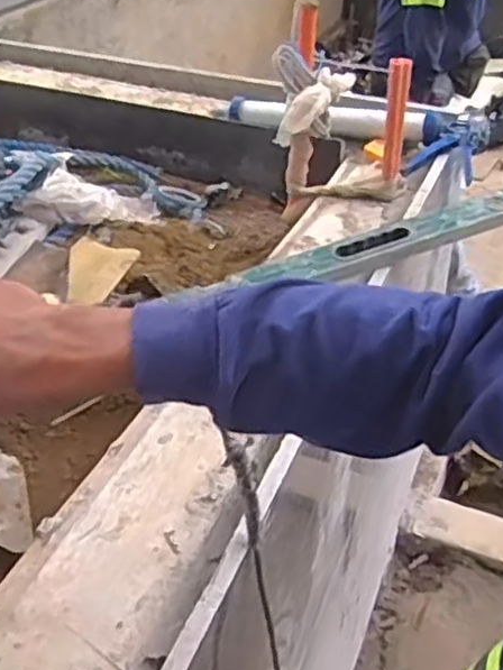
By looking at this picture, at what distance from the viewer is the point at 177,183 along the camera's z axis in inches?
55.10

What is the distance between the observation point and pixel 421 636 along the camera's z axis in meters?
1.593

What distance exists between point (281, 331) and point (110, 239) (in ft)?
2.860

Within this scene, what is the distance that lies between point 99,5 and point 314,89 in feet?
5.103

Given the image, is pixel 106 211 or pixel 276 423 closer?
pixel 276 423

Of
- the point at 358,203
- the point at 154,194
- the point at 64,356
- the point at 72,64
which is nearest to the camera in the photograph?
the point at 64,356

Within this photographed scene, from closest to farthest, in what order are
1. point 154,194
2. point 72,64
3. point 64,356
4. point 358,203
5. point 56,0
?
point 64,356 → point 358,203 → point 154,194 → point 72,64 → point 56,0

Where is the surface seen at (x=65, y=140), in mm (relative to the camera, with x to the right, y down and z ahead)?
(-392, -416, 1538)

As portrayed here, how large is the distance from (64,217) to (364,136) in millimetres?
558

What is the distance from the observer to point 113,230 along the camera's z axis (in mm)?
1253

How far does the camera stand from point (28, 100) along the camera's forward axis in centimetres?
158.8

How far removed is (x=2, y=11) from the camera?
80.08 inches

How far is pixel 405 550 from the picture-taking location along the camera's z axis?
5.781ft

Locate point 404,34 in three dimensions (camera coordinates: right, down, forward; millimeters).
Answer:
(353, -694, 1592)

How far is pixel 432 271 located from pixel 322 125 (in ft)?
2.010

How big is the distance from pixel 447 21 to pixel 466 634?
1362mm

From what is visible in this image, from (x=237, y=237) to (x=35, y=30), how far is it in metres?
1.282

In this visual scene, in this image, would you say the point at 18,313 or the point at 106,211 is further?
the point at 106,211

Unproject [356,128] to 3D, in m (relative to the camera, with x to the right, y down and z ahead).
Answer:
(0.196, -0.387, 1.317)

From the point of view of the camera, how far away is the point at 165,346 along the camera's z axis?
16.02 inches

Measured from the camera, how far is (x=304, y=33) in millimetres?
1045

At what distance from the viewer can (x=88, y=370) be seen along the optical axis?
0.408 m
